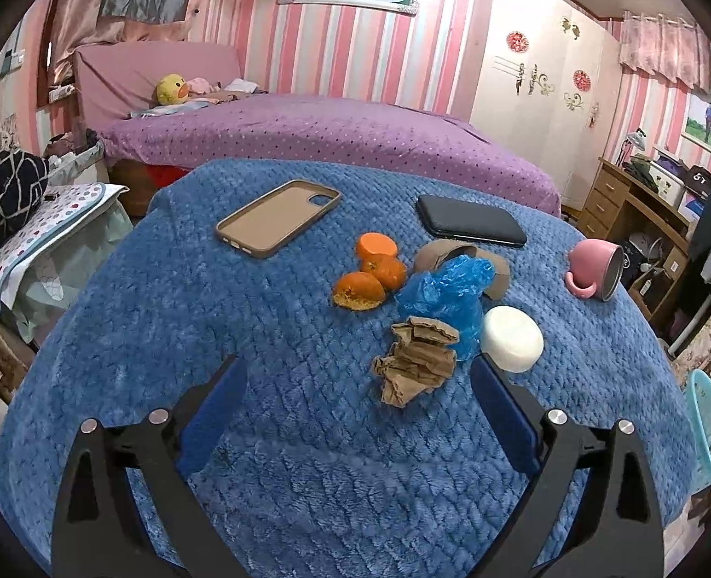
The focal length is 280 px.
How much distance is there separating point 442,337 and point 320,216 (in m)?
0.201

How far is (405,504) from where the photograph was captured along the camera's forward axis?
4.44 inches

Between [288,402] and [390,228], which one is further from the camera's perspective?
[390,228]

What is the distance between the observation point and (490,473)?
0.128 meters

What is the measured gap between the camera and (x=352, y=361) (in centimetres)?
18.3

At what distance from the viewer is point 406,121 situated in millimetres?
1187

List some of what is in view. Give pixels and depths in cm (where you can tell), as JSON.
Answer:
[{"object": "blue plastic bag", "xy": [449, 294], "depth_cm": 17.8}, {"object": "tan phone case", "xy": [277, 216], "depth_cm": 28.8}, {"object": "black phone", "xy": [472, 221], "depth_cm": 33.5}, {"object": "cardboard tube", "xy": [431, 255]}, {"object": "blue blanket-covered table", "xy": [265, 447], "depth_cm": 12.4}, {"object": "tipped pink cup", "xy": [592, 276], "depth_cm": 26.5}]

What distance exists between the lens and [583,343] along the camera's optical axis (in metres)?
0.217

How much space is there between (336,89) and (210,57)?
125.5 centimetres

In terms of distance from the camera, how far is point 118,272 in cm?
19.3

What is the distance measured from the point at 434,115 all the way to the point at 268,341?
234.3cm

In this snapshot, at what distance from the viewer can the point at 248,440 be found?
4.95 inches

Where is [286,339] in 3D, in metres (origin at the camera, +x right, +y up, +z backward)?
(-0.046, -0.034, -0.185)

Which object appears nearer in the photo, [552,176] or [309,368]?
[309,368]

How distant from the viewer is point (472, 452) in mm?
140

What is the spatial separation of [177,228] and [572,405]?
1.306 ft

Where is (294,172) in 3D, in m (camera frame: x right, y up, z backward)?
(-0.087, 0.165, -0.374)

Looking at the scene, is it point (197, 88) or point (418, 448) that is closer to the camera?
point (418, 448)
